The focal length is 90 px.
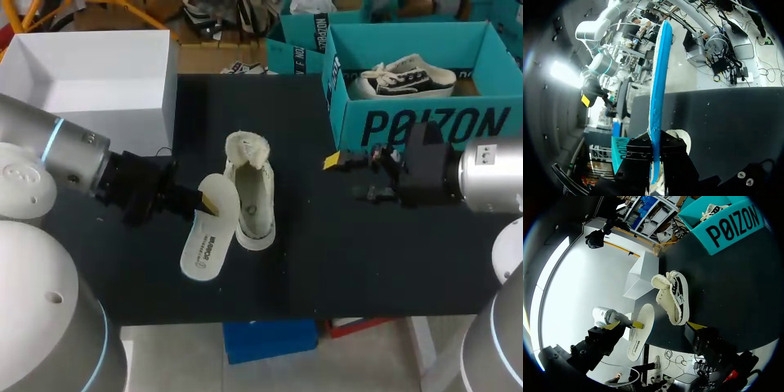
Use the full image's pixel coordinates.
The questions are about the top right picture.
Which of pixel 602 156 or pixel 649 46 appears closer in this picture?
pixel 649 46

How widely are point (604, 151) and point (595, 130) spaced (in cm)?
245.4

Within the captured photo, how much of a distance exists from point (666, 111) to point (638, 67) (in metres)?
3.116

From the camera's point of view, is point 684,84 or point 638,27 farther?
point 638,27

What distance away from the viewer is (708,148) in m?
0.158

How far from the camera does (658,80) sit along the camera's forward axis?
67 mm

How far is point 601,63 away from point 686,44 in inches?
30.89

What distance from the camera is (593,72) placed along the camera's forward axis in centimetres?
34.9

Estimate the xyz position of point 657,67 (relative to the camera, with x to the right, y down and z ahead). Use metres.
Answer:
(0.001, -0.027, 0.066)

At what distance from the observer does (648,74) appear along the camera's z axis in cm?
246.6

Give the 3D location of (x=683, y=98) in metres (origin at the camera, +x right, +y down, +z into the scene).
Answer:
(0.091, -0.007, 0.272)

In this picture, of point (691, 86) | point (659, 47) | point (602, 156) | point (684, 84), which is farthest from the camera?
point (602, 156)

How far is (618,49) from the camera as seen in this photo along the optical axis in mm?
1471

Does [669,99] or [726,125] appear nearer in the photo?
[726,125]

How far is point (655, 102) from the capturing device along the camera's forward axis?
0.071 metres

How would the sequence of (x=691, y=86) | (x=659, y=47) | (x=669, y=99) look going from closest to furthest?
(x=659, y=47), (x=669, y=99), (x=691, y=86)

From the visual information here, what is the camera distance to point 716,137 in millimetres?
151

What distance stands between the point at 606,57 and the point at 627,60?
3.198 metres

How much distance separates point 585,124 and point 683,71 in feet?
17.872

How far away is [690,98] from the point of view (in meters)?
0.246

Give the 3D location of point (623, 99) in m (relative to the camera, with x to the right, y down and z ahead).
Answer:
(-0.543, -0.022, 1.384)

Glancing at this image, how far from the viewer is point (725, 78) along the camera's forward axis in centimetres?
63.6

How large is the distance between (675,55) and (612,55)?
1.299 m
